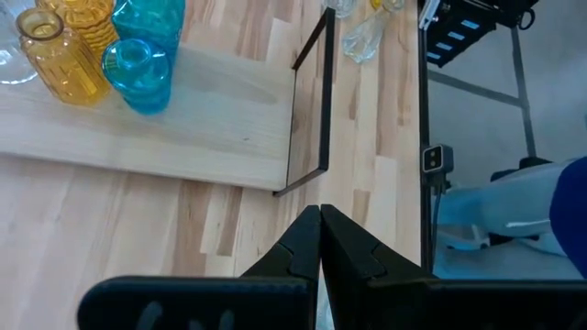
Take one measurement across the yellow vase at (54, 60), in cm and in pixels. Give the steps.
Actual size ≈ 5.7 cm
Opposite edges: (38, 72), (84, 40)
Size in the image = √((84 − 38)² + (72 − 40)²) = 56 px
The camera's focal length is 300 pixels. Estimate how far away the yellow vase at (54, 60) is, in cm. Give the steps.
Depth = focal length × actual size ÷ size in the image = 300 × 5.7 ÷ 56 = 30.5 cm
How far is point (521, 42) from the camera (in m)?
2.319
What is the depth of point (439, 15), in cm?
73.3
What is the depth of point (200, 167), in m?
0.393
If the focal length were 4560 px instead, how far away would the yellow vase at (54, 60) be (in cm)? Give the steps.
Depth = focal length × actual size ÷ size in the image = 4560 × 5.7 ÷ 56 = 464.1 cm
